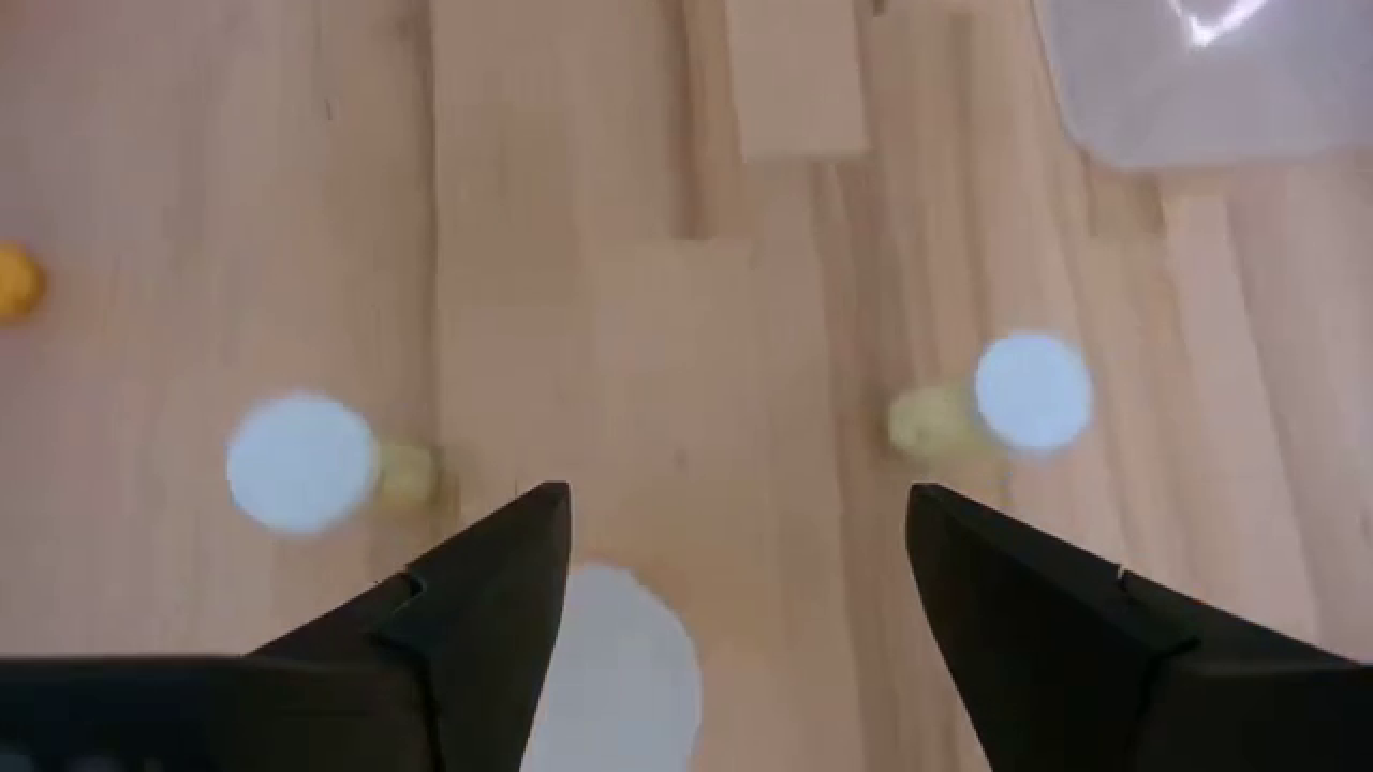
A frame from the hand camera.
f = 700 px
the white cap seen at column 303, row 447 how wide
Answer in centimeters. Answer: ~2.8 cm
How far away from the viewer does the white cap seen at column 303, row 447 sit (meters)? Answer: ~0.133 m
